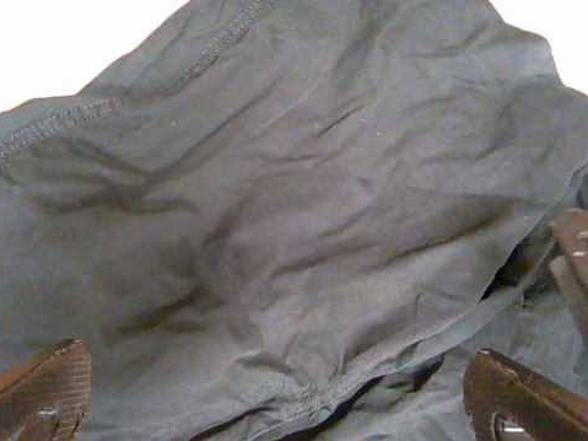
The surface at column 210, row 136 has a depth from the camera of 26.6 cm.
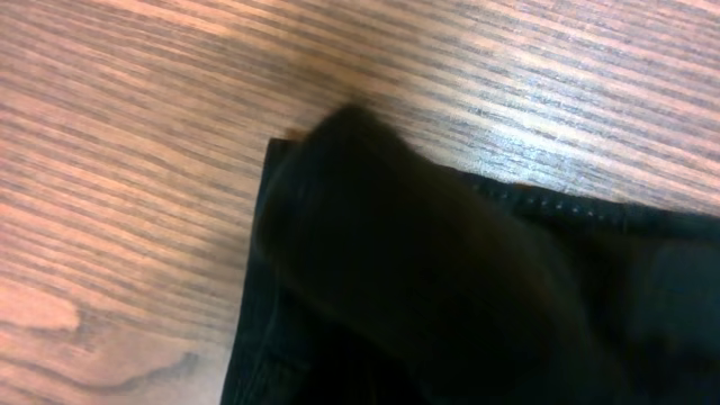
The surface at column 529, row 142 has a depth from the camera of 9.5 cm.
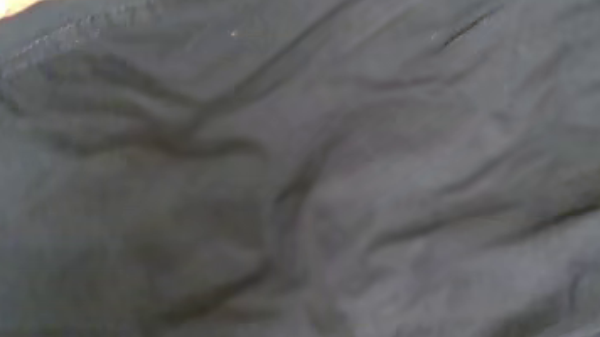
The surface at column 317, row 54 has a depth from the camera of 26.9 cm.
